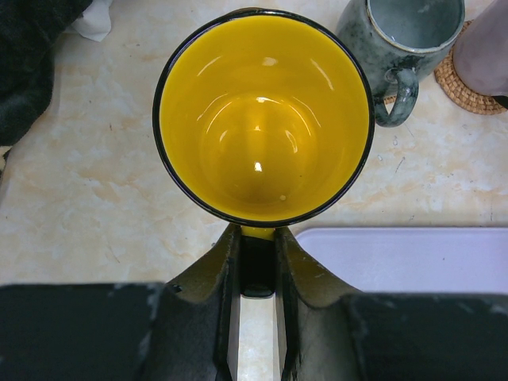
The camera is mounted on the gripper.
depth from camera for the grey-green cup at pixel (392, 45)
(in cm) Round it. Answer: Its depth is about 23 centimetres.
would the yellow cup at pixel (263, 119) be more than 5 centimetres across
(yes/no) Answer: yes
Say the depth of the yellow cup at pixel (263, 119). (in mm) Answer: I'd estimate 172 millimetres.
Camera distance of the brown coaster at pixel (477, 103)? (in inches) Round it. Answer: Maybe 13 inches.
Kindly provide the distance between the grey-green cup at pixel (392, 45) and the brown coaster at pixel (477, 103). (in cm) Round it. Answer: 16 centimetres
